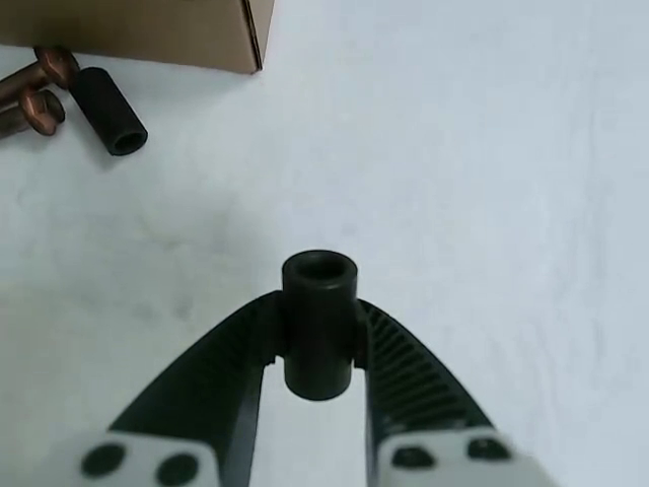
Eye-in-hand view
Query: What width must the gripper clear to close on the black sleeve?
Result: Approximately 2.1 centimeters.
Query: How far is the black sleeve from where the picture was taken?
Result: About 12.3 centimeters from the camera.
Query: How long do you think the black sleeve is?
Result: Best guess, 4.4 centimeters.
